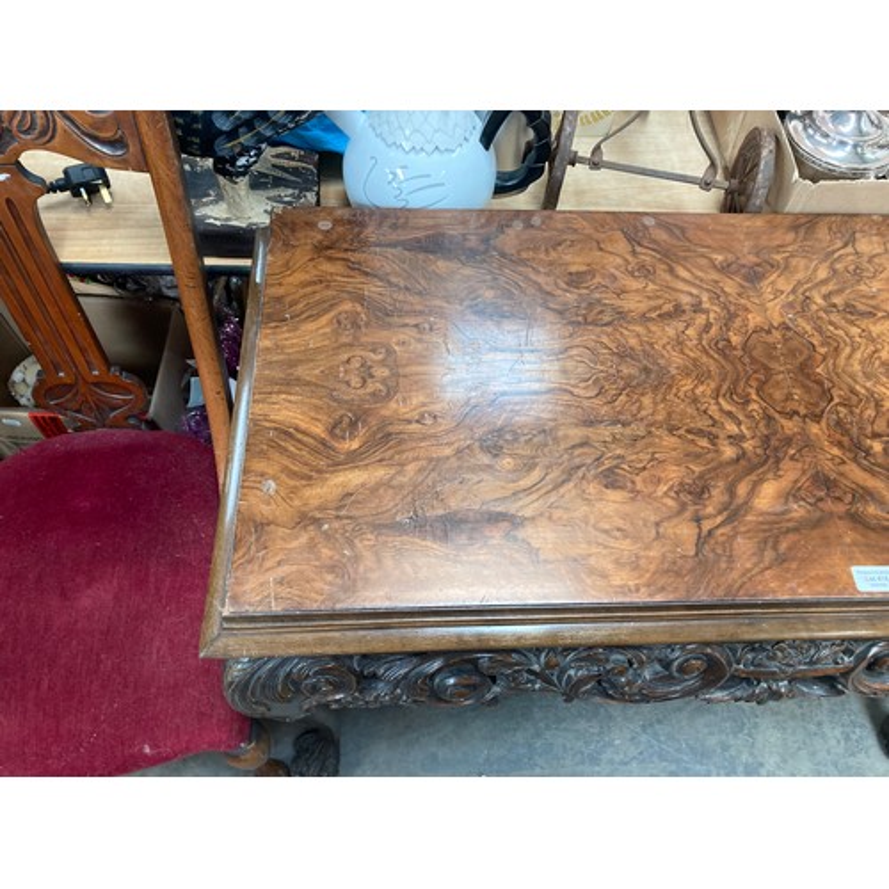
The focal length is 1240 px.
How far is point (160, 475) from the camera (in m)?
1.16
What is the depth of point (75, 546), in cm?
110.5
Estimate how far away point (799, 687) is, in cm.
105.1
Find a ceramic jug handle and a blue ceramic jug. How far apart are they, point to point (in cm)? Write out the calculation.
Ceramic jug handle: pixel (530, 155), depth ≈ 120.4 cm
Blue ceramic jug: pixel (434, 157), depth ≈ 112.8 cm
Offset across the image ≈ 9.5 cm
Depth offset = 120.4 - 112.8 = 7.6 cm
Total distance = sqrt(offset across the image^2 + depth offset^2) = sqrt(9.5^2 + 7.6^2) = 12.2 cm
